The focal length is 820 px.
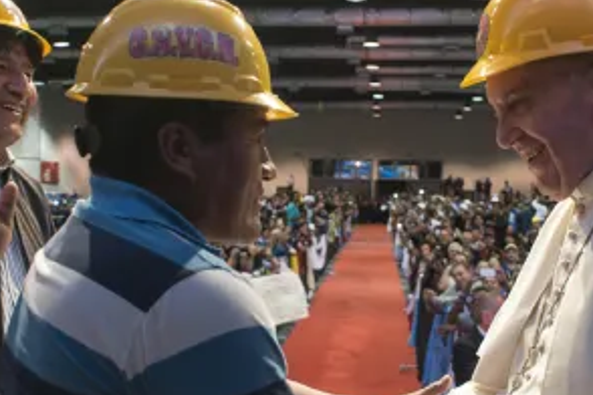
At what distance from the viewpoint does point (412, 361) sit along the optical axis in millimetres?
10096

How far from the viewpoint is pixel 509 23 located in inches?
61.1

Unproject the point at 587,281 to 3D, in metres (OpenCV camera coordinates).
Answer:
(0.53, 0.15, 1.45)

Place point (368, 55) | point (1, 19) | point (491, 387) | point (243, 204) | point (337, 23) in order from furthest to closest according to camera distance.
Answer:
point (368, 55), point (337, 23), point (1, 19), point (491, 387), point (243, 204)

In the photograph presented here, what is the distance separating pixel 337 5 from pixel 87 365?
1664cm

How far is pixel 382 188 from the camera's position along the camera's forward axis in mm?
39592

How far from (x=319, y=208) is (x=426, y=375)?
1685 cm

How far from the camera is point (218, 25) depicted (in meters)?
1.30

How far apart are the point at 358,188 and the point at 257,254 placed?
29173mm

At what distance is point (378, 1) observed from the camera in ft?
54.8

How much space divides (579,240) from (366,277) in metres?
16.2

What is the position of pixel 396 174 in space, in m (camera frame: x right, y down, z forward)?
(4.82, -1.10, 39.15)

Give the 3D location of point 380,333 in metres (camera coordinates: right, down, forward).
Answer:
(1.22, 1.97, 11.67)

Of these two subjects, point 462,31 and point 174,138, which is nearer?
point 174,138

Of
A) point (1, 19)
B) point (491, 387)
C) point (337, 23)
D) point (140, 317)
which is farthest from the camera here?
point (337, 23)

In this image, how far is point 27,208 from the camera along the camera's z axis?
2338 millimetres

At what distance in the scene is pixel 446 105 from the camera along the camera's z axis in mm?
36900

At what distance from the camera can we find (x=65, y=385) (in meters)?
1.15

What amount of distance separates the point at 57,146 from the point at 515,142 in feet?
109

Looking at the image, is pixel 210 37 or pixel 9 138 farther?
pixel 9 138

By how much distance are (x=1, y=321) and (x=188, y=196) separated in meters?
1.05

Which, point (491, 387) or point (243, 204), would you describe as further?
point (491, 387)

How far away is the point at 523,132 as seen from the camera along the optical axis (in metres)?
1.65
